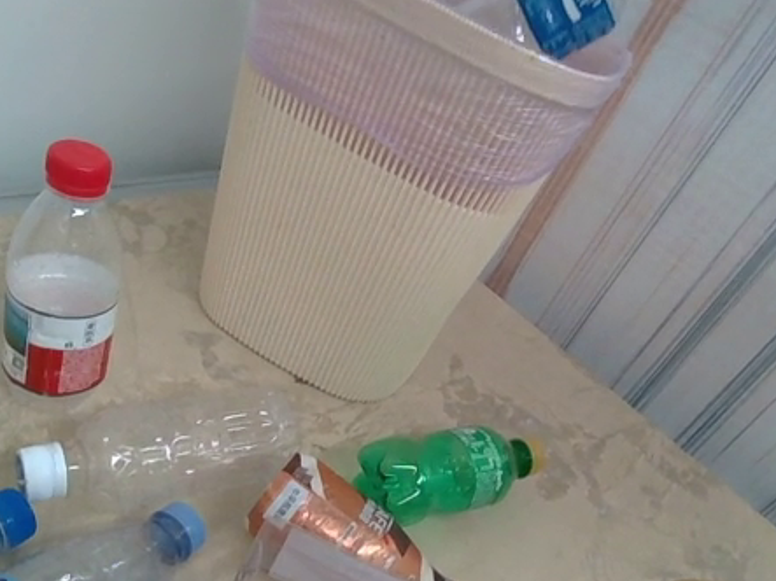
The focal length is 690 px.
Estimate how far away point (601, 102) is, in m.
0.416
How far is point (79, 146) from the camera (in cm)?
36.0
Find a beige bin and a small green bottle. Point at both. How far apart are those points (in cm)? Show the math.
Beige bin: pixel (396, 133), depth ~ 42.1 cm
Small green bottle: pixel (463, 468), depth ~ 47.6 cm
Offset in the image plane ~ 21.9 cm
Depth offset = 47.6 - 42.1 = 5.5 cm
Distance = sqrt(offset in the image plane**2 + depth offset**2) = sqrt(21.9**2 + 5.5**2) = 22.6 cm
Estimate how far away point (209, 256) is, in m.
0.551
